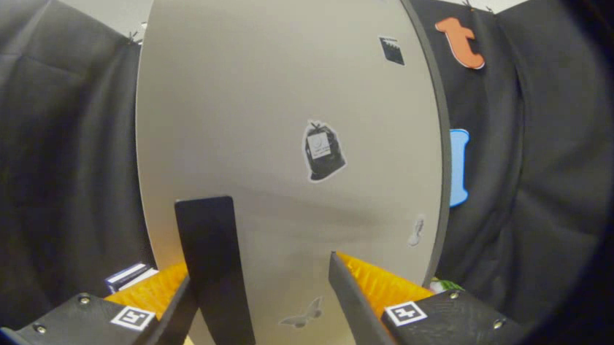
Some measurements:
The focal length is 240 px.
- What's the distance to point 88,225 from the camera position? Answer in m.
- It's 0.538 metres away.
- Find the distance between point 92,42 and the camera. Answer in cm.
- 47.7 centimetres, roughly.
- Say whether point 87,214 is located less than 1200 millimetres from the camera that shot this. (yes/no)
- Yes.
